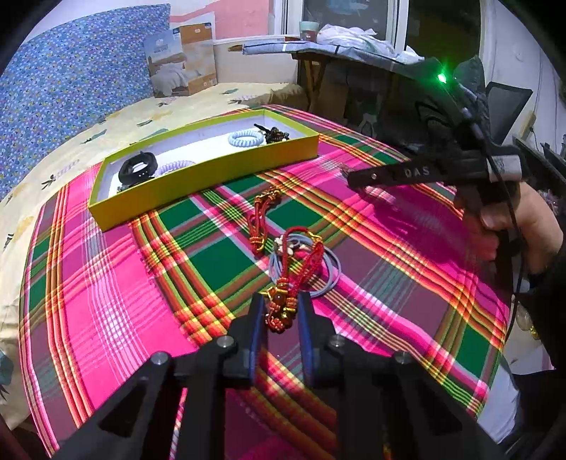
> How far does the spot at (174, 73) sit from the spot at (330, 196)? Answer in m. Use a full sentence.
Measured in 3D, the distance from the spot at (330, 196) to the spot at (174, 73) is 1.459 meters.
> How far does the spot at (207, 360) sit from the spot at (207, 367)? Answer in m. Use a full sentence.
Measured in 3D, the distance from the spot at (207, 367) to the spot at (207, 360) is 0.004 meters.
> How far does the spot at (293, 395) sit from the spot at (155, 296)? Answer in m. Use a full sentence.
Measured in 3D, the distance from the spot at (155, 296) to the spot at (293, 395) is 0.111 meters.
> What's the depth to the spot at (207, 367)? Answer in m. Use a full sentence.
The camera sees the spot at (207, 367) at a depth of 0.063 meters.
